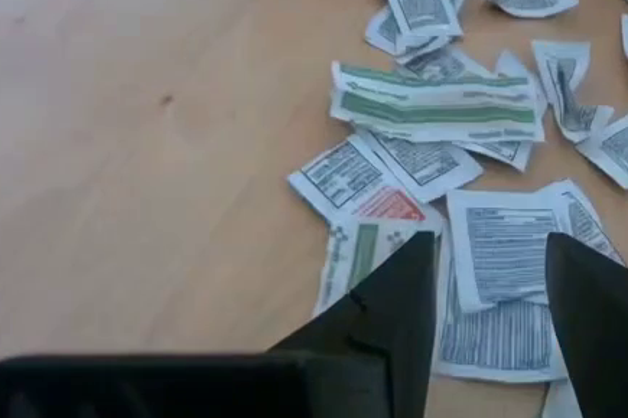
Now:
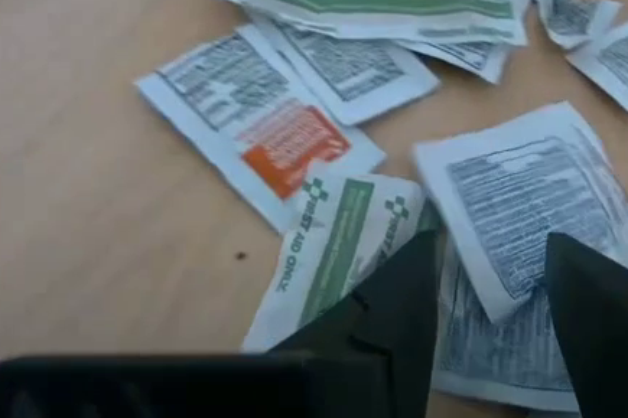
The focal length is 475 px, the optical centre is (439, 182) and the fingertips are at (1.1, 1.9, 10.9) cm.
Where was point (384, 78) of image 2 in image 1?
[446, 168]
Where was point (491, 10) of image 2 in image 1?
[519, 117]
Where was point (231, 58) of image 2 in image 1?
[345, 159]
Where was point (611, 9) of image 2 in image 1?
[608, 111]
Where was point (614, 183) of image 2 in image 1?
[604, 239]
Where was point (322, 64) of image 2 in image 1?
[403, 160]
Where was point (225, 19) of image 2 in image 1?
[341, 133]
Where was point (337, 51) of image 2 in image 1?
[413, 150]
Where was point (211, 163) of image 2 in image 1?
[334, 230]
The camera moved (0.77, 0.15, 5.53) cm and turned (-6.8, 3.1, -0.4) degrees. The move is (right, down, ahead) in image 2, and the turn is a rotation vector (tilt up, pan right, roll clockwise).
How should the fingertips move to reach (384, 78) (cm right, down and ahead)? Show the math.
In image 1: (446, 168)
Lens distortion: small
Corrected for the turn = (446, 168) rotated by (6.8, -3.1, 0.4) degrees = (420, 111)
Shift in x = 420 − 384 = 36 px
Pixels from centre = 420 − 439 = -19 px
Depth = (focal length × move right − pixels from centre × move ahead) / shift = (475 × 0.77 − (-19) × 5.53) / 36 = (365.75 − (-105.07)) / 36 = 470.82 / 36 = 13.1 cm
Right of the camera = (x − centre x) × depth / focal length = (384 − 439) × 13.1 / 475 = -1.5 cm
Down from the camera = (y − centre y) × depth / focal length = (78 − 182) × 13.1 / 475 = -2.9 cm
Offset = (right, down, depth) − fingertips = (-1.5, -2.9, 13.1) − (1.1, 1.9, 10.9) = (-2.6, -4.8, 2.2) cm
Between the fingers? no
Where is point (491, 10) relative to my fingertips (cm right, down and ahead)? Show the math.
In image 1: (519, 117)
Lens distortion: small
Corrected for the turn = (519, 117) rotated by (6.8, -3.1, 0.4) degrees = (495, 60)
Shift in y = 60 − 10 = 50 px
Pixels from centre = 60 − 182 = -122 px
Depth = (focal length × move down − pixels from centre × move ahead) / shift = (475 × 0.15 − (-122) × 5.53) / 50 = (71.25 − (-674.66)) / 50 = 745.91 / 50 = 14.9 cm
Right of the camera = (x − centre x) × depth / focal length = (491 − 439) × 14.9 / 475 = 1.6 cm
Down from the camera = (y − centre y) × depth / focal length = (10 − 182) × 14.9 / 475 = -5.4 cm
Offset = (right, down, depth) − fingertips = (1.6, -5.4, 14.9) − (1.1, 1.9, 10.9) = (0.5, -7.3, 4.0) cm
Between the fingers? no
